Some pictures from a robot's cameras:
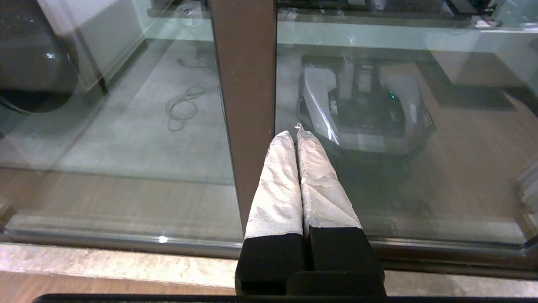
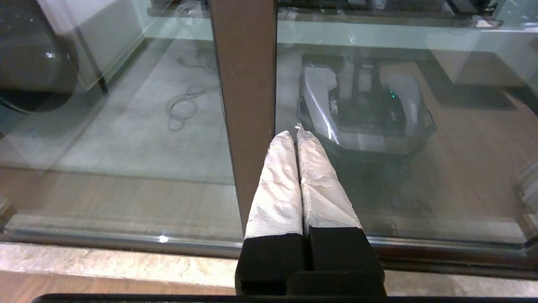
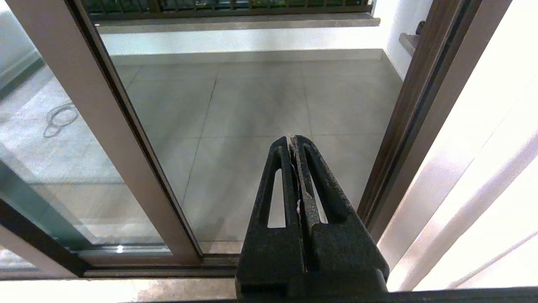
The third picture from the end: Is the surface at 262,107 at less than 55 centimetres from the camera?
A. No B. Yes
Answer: B
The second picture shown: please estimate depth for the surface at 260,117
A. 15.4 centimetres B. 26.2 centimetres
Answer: B
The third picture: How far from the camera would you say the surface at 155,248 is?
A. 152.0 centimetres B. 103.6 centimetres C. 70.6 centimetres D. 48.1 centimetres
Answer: B
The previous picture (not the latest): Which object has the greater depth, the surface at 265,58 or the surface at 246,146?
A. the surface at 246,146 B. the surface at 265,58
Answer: A
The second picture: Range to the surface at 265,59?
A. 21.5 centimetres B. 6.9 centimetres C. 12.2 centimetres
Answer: A
